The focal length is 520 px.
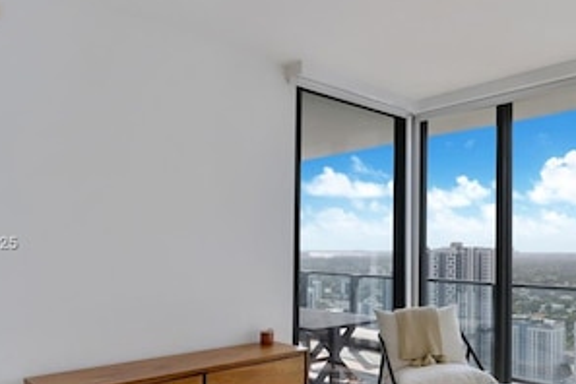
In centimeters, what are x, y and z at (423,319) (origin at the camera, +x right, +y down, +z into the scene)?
(104, 96, 378)

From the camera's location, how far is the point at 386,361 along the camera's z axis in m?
3.65

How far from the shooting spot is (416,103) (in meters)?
4.91

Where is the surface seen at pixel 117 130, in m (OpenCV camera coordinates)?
(-0.95, -0.33, 3.37)

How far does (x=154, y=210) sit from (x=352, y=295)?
1.89 metres

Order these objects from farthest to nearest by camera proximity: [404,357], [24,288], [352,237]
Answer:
[352,237]
[404,357]
[24,288]

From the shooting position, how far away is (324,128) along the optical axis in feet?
14.7

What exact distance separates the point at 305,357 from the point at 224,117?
67.8 inches

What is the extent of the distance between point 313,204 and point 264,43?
1268 mm

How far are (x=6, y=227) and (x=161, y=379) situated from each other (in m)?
1.11

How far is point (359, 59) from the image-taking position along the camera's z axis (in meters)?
3.97

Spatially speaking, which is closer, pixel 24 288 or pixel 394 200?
pixel 24 288

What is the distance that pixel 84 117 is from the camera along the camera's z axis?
3279 mm

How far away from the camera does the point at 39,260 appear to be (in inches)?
122

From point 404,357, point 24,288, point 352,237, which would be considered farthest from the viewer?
point 352,237

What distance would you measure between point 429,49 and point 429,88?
0.90 metres

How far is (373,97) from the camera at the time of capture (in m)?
4.62

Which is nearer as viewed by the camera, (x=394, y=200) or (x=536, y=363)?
(x=536, y=363)

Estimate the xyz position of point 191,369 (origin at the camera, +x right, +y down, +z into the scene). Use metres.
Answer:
(-0.52, 1.01, 3.02)

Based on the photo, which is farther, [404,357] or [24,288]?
[404,357]

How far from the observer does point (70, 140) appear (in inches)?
127

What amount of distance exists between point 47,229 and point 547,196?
346cm

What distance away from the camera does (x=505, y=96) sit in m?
4.17
